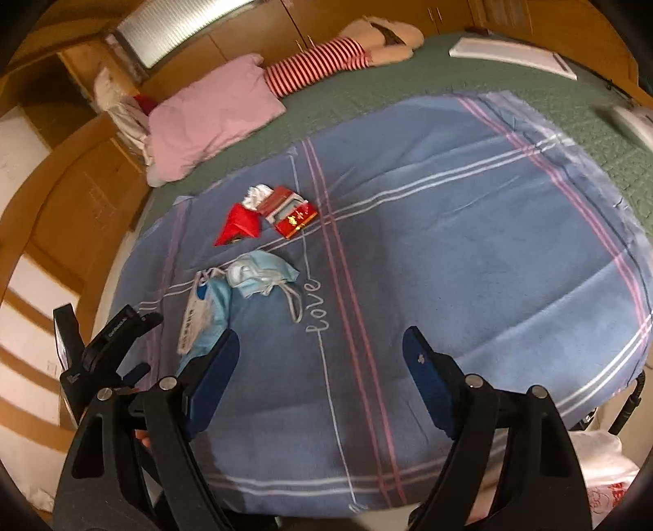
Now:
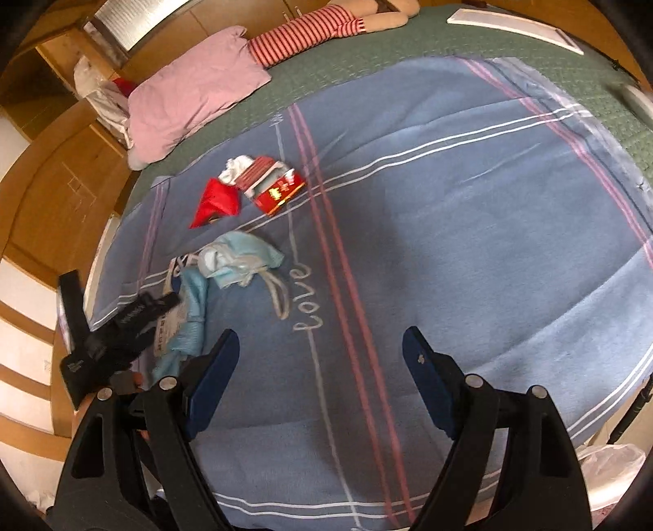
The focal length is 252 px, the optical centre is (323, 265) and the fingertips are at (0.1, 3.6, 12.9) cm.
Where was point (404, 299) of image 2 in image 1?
[397, 306]
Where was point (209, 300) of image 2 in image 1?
[233, 307]
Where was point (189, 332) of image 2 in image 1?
[215, 333]
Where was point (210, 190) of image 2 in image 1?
[235, 214]
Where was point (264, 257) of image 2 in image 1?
[282, 272]
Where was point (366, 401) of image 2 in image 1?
[363, 388]
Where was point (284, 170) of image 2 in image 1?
[300, 201]
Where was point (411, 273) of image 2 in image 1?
[403, 286]
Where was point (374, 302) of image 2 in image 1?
[373, 309]
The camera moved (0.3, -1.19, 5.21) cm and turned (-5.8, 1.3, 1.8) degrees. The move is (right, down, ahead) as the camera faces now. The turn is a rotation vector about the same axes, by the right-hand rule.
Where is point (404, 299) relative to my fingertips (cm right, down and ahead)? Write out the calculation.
In image 1: (397, 306)
Lens distortion: small
Corrected for the turn = (397, 306) rotated by (5.8, -1.3, -1.8) degrees = (391, 278)
Shift in y = 278 - 299 = -21 px
Pixels from centre = 278 - 265 = 13 px
Depth = (focal length · move down - pixels from centre · move ahead) / shift = (252 · (-1.19) - 13 · 5.21) / (-21) = (-299.88 - 67.73) / (-21) = -367.61 / (-21) = 17.5 cm
Right of the camera ≈ 5.9 cm
Down from the camera ≈ 2.4 cm
From the fingertips = (right, down, depth) - fingertips = (5.9, 2.4, 17.5) - (0.1, 3.6, 12.9) = (5.8, -1.2, 4.6) cm
If I closed now, would that point be between the fingertips? no
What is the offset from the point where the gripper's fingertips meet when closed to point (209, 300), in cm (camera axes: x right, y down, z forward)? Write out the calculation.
In image 1: (233, 307)
Lens distortion: too large to triangulate
Depth by eye ≈ 26.4 cm
Right of the camera ≈ -12.9 cm
Down from the camera ≈ 4.0 cm
From the fingertips = (right, down, depth) - fingertips = (-12.9, 4.0, 26.4) - (0.1, 3.6, 12.9) = (-13.0, 0.4, 13.5) cm
If I closed now, would that point be between the fingertips? no
